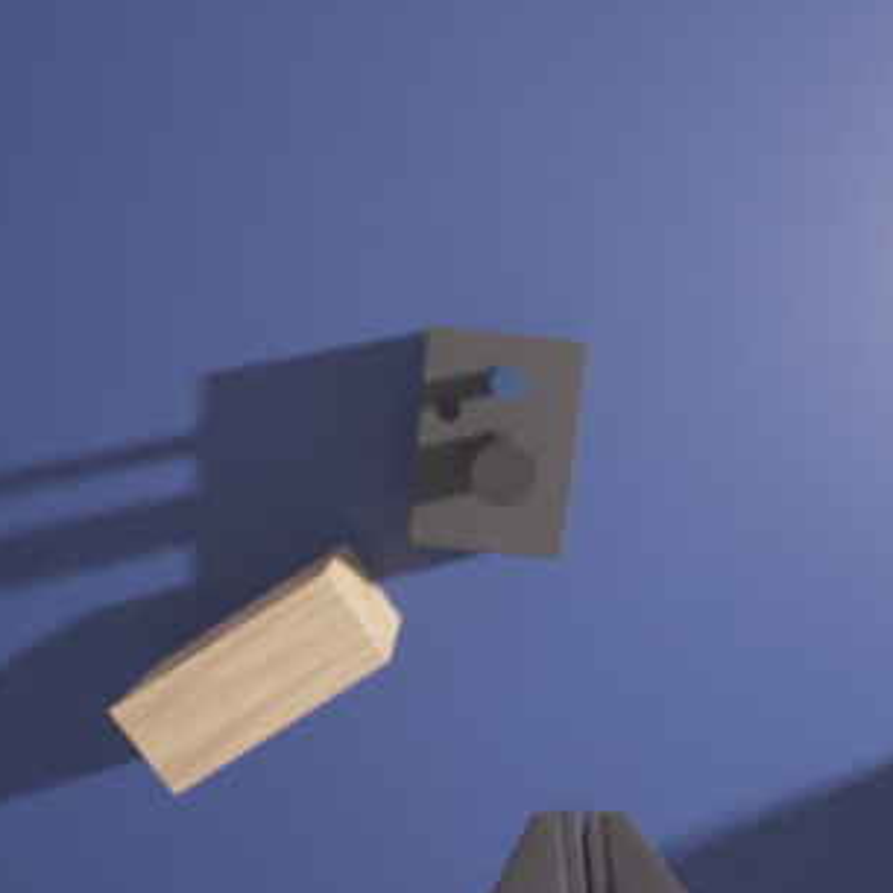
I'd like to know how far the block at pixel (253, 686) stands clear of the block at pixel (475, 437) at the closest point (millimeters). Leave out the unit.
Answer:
30
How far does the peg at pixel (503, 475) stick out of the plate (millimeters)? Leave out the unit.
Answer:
51
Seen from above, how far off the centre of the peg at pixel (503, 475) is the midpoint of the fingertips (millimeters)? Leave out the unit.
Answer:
27
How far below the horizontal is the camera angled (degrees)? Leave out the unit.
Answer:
84
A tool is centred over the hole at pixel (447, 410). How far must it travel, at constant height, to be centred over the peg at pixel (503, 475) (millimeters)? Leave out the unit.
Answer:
26
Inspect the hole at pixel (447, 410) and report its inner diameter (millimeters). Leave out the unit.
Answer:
10
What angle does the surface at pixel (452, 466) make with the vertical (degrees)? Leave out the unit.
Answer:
90
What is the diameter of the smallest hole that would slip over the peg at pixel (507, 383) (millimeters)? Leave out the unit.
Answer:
9
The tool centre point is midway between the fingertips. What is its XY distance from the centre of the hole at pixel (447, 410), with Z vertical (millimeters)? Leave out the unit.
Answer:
50
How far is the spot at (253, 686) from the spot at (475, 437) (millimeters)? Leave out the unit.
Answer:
127
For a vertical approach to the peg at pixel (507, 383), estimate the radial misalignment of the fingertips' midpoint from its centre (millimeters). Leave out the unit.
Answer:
55
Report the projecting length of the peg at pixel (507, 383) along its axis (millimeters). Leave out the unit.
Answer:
60
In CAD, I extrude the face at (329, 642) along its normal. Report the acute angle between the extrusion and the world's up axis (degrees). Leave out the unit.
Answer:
0
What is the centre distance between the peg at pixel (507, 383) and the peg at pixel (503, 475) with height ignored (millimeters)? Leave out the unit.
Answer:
28
